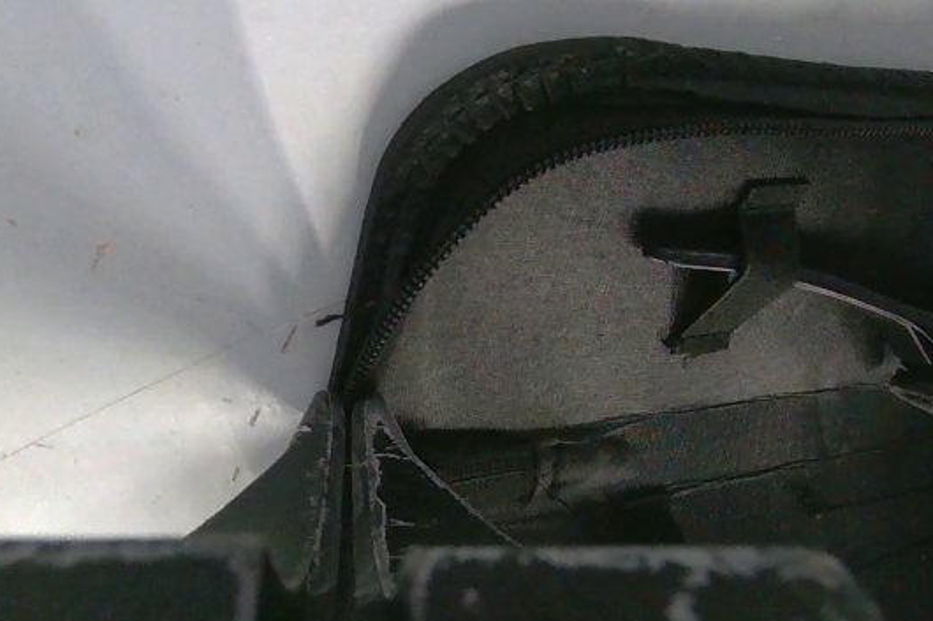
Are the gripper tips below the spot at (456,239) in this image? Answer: yes
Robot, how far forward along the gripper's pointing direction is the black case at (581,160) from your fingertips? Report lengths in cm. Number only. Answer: 2.4
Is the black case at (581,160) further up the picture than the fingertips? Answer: yes
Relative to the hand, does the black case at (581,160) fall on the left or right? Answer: right
